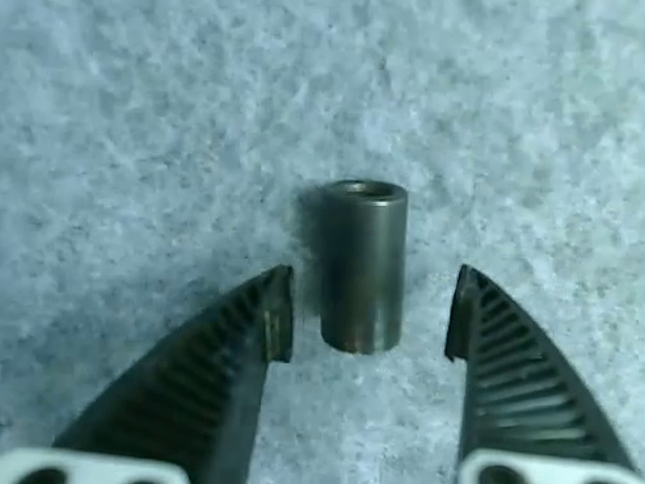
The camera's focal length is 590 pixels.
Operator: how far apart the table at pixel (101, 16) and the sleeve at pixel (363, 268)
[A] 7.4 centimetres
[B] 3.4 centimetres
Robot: A
